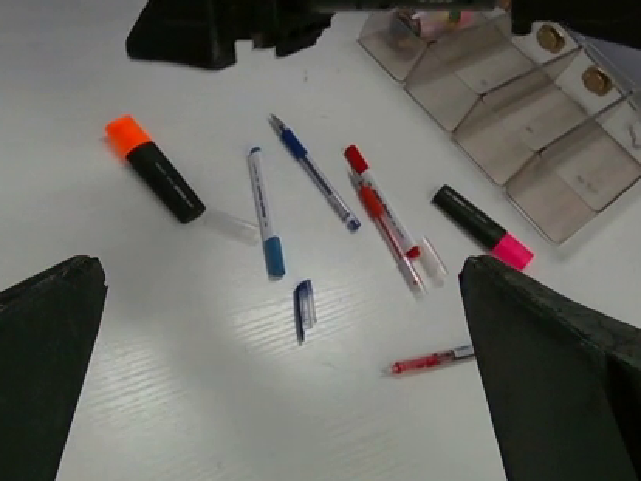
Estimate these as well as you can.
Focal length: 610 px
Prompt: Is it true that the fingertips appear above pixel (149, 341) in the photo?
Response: yes

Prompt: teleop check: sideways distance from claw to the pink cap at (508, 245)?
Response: right 19.3 cm

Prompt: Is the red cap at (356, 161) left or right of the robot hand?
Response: right

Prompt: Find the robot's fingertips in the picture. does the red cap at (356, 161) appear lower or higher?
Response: higher

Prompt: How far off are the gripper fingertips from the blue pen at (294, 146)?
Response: around 40.1 cm

